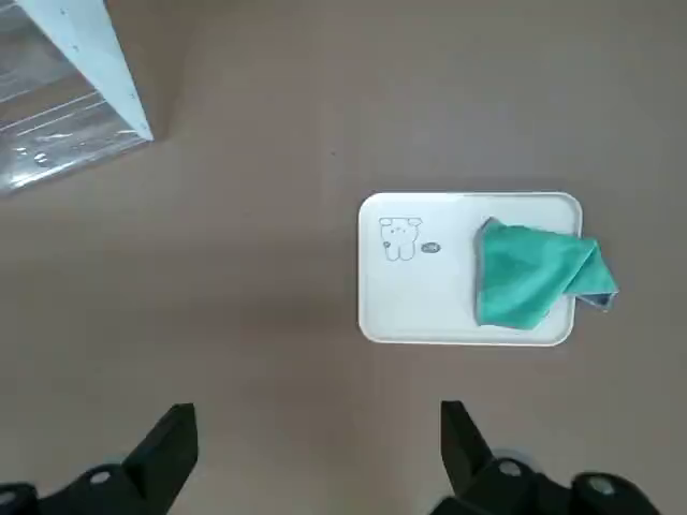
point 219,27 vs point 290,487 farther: point 290,487
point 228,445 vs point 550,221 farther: point 228,445
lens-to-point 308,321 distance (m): 0.634
